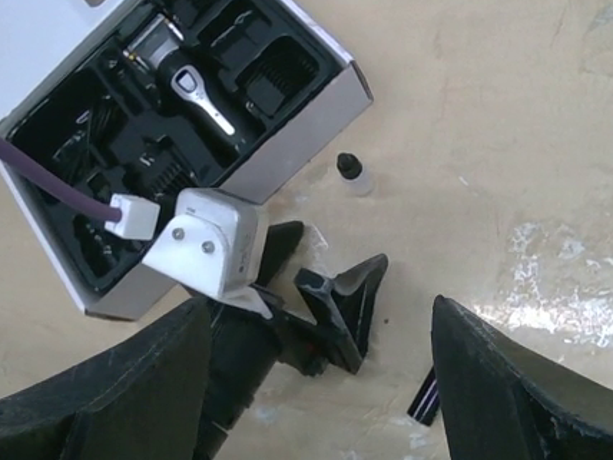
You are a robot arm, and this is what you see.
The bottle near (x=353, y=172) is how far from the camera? 39.9 cm.
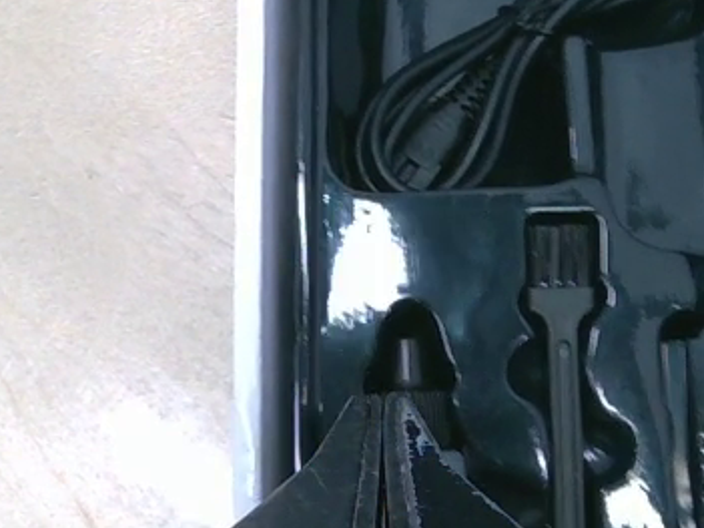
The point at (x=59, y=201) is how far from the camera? 23.5 cm.
